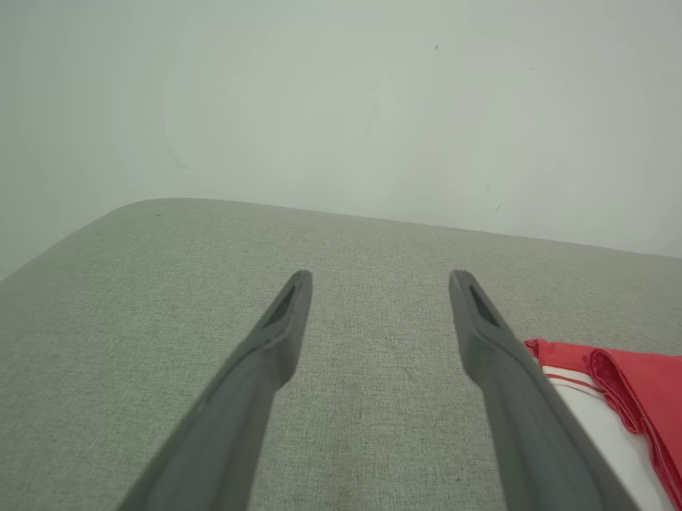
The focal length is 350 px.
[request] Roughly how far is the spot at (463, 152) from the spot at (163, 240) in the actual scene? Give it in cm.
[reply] 46.8cm
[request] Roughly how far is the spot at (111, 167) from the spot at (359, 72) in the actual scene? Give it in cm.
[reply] 43.6cm
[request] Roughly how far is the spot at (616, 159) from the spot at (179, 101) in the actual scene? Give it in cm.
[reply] 75.5cm
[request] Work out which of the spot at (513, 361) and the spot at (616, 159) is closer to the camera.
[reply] The spot at (513, 361)
